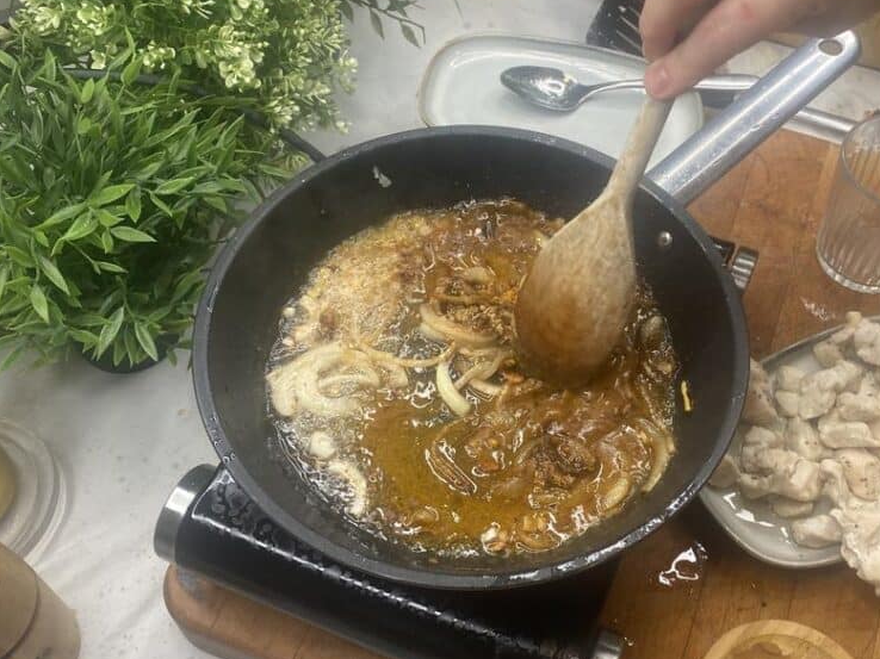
line length the white oval plate located at column 770, row 526 to the black plant pot located at column 131, row 367 = 36 cm
the black plant pot located at column 131, row 367 distance to camera = 63 cm
